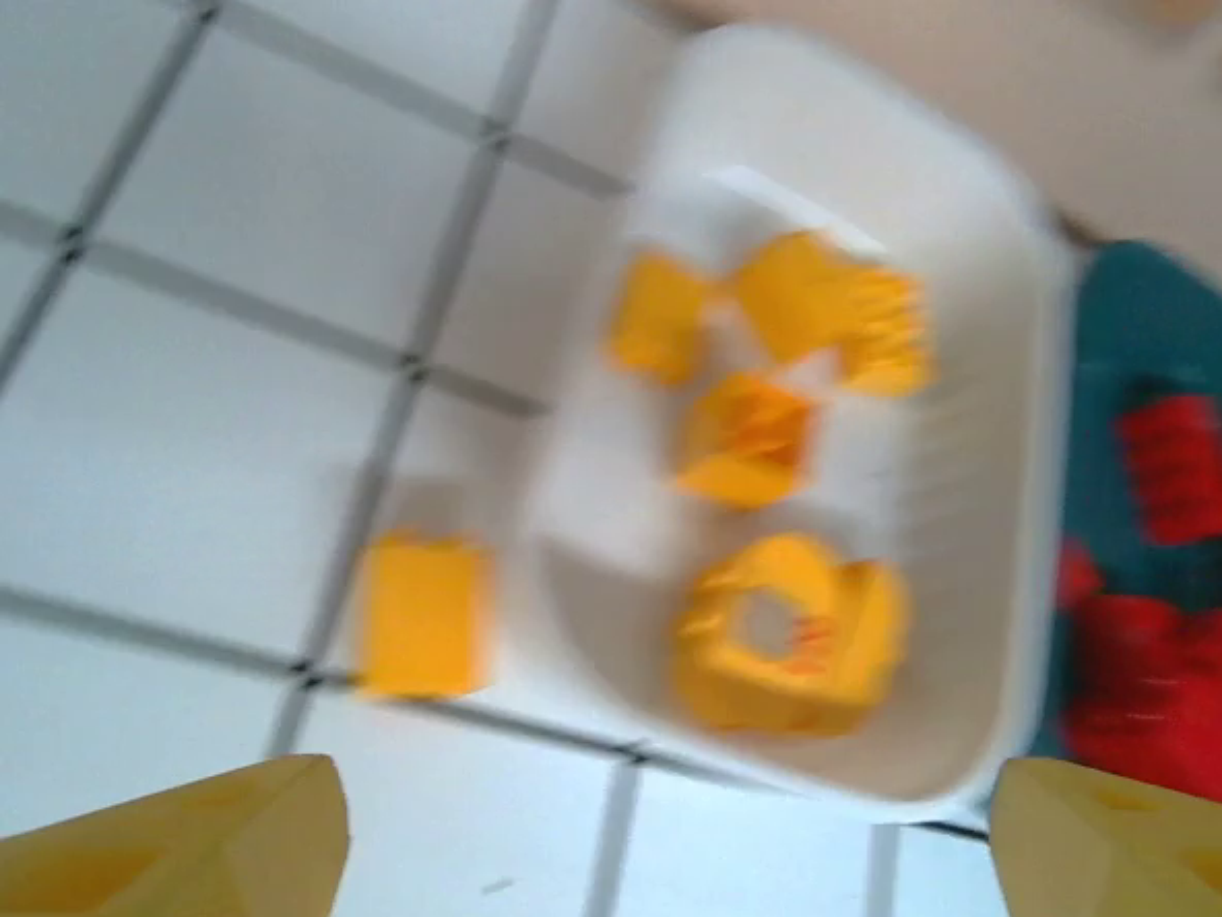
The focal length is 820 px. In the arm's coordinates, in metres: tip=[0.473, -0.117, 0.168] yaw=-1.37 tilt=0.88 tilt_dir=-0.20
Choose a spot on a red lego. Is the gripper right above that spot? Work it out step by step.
Red lego: pixel (1177, 445)
Spot straight below the gripper: (428, 784)
Error right in the picture ≈ 0.311 m
Error up in the picture ≈ 0.143 m
Picture right, in the arm's axes = (cos(yaw), sin(yaw)) = (cos(-1.37), sin(-1.37)) = (0.199, -0.980)
Picture up, in the arm's axes = (-sin(yaw), cos(yaw)) = (0.980, 0.199)
Move = error right * picture right + error up * picture up = 0.311 * (0.199, -0.980) + 0.143 * (0.980, 0.199) = (0.202, -0.276) m
Goal = tip + move = (0.473, -0.117) + (0.202, -0.276) = (0.675, -0.393) m
Distance to move = sqrt(0.202^2 + (-0.276)^2) = 0.342 m
Lined up (within 0.02 m)? 0.342 >= 0.02, so no
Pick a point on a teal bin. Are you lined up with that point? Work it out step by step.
Teal bin: pixel (1152, 321)
Spot straight below the gripper: (428, 784)
Error right in the picture ≈ 0.285 m
Error up in the picture ≈ 0.191 m
Picture right, in the arm's axes = (cos(yaw), sin(yaw)) = (cos(-1.37), sin(-1.37)) = (0.199, -0.980)
Picture up, in the arm's axes = (-sin(yaw), cos(yaw)) = (0.980, 0.199)
Move = error right * picture right + error up * picture up = 0.285 * (0.199, -0.980) + 0.191 * (0.980, 0.199) = (0.244, -0.241) m
Goal = tip + move = (0.473, -0.117) + (0.244, -0.241) = (0.717, -0.358) m
Distance to move = sqrt(0.244^2 + (-0.241)^2) = 0.343 m
Lined up (within 0.02 m)? 0.343 >= 0.02, so no
